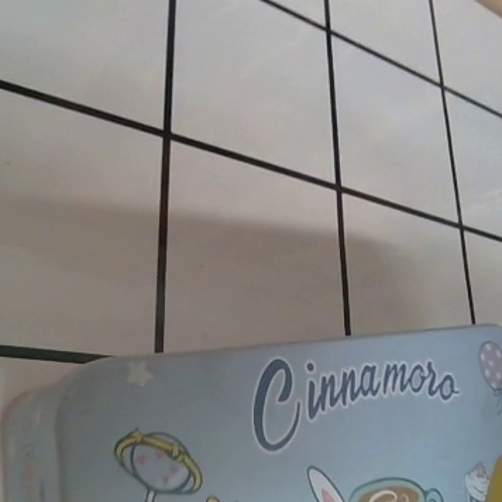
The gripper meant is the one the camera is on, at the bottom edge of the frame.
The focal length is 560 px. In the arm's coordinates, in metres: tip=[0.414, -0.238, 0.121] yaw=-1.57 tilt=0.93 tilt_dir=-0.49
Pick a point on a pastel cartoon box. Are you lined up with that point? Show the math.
Pastel cartoon box: at (310, 477)
Going straight down, the gripper lands at: (131, 476)
Offset right in the image: about 0.050 m
Offset up in the image: about 0.000 m
Image right, in the arm's axes = (cos(yaw), sin(yaw)) = (cos(-1.57), sin(-1.57)) = (0.001, -1.000)
Image up, in the arm's axes = (-sin(yaw), cos(yaw)) = (1.000, 0.001)
Move = offset right * image right + offset up * image up = 0.050 * (0.001, -1.000) + 0.000 * (1.000, 0.001) = (0.000, -0.050) m
Goal = tip + move = (0.414, -0.238) + (0.000, -0.050) = (0.414, -0.288) m
Distance to move = sqrt(0.000^2 + (-0.050)^2) = 0.050 m
Lined up (within 0.02 m)? 0.050 >= 0.02, so no
